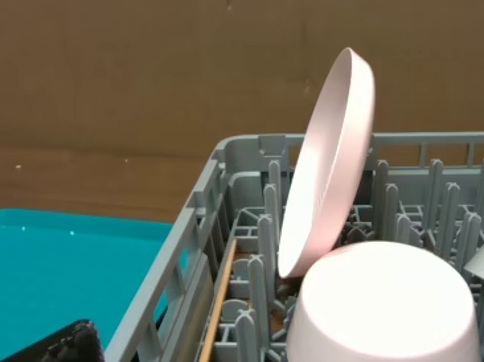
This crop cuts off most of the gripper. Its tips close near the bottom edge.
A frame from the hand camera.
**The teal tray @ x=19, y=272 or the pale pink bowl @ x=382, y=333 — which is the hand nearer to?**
the pale pink bowl

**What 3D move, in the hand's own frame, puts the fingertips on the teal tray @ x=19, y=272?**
28.0 cm left, then 17.7 cm down, then 26.9 cm forward

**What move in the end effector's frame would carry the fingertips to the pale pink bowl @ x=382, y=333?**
3.9 cm right, then 8.7 cm down, then 9.6 cm forward

